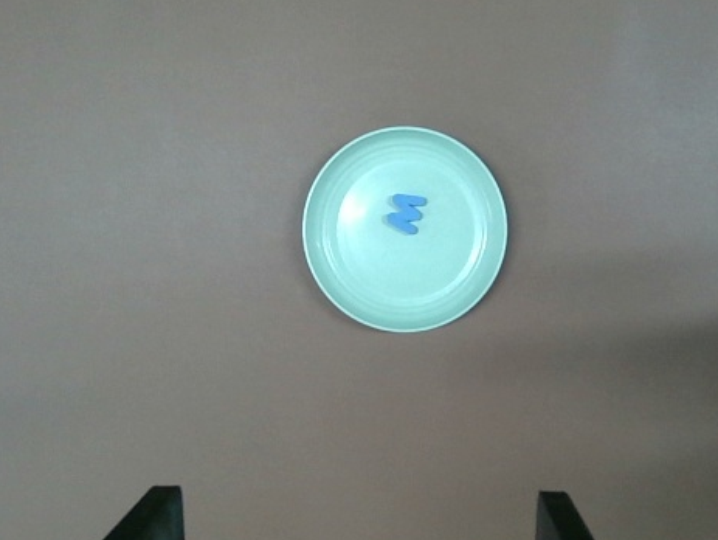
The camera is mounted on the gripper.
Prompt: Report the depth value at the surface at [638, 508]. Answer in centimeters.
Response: That's 61.5 cm.

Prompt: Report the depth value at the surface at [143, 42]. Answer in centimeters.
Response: That's 61.6 cm.

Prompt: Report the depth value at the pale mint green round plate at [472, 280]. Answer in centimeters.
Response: That's 59.4 cm.

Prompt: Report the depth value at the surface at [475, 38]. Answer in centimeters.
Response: That's 59.0 cm.

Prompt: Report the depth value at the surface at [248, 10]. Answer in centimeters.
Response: That's 60.5 cm.

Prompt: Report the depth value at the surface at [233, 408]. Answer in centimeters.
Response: That's 63.9 cm.

